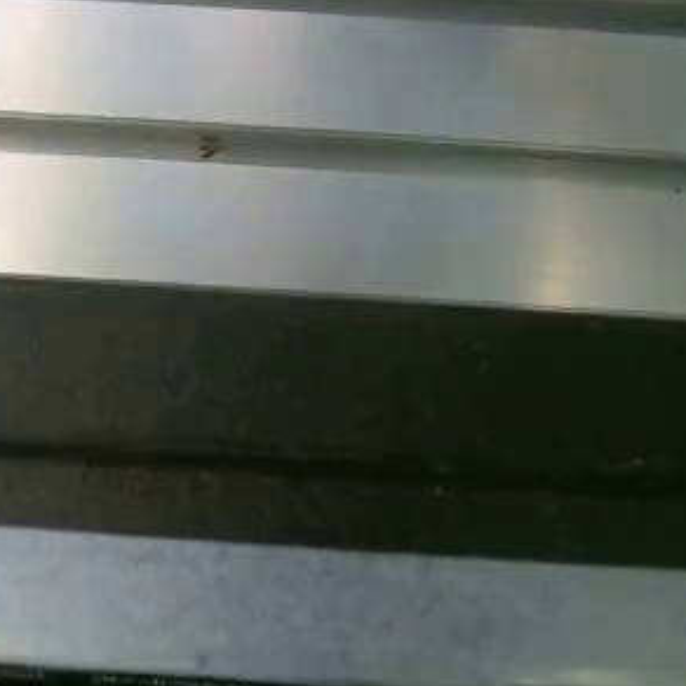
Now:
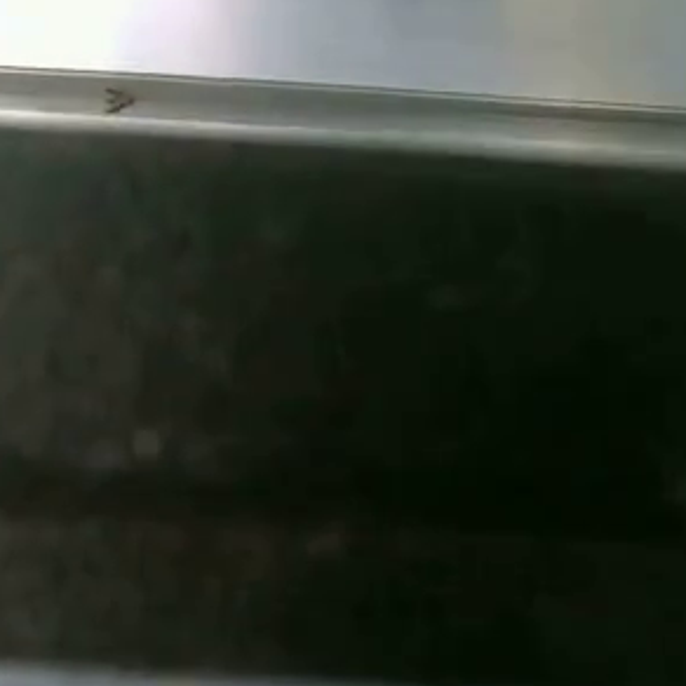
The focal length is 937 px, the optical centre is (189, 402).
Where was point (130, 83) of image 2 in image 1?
[221, 132]
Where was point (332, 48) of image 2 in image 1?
[398, 102]
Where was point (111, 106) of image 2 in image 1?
[205, 152]
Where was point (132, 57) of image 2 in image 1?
[219, 109]
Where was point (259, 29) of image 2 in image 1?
[332, 84]
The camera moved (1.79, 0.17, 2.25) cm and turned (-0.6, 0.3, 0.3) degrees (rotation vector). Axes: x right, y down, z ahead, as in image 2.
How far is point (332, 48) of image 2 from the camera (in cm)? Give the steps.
Same point in image 1: (398, 102)
Lens distortion: small
Without the rotation = (398, 102) rotated by (0.6, -0.3, -0.3) degrees = (392, 90)
Parallax in x = 392 - 332 = 60 px
Pixels from centre = 392 - 189 = 203 px
Depth = (focal length * move right - pixels from centre * move ahead) / parallax = (937 * 1.79 - 203 * 2.25) / 60 = (1677.23 - 456.75) / 60 = 1220.48 / 60 = 20.3 cm
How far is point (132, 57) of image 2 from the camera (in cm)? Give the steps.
Same point in image 1: (219, 109)
Lens distortion: small
Without the rotation = (219, 109) rotated by (0.6, -0.3, -0.3) degrees = (213, 98)
Parallax in x = 213 - 132 = 81 px
Pixels from centre = 213 - 189 = 24 px
Depth = (focal length * move right - pixels from centre * move ahead) / parallax = (937 * 1.79 - 24 * 2.25) / 81 = (1677.23 - 54) / 81 = 1623.23 / 81 = 20.0 cm
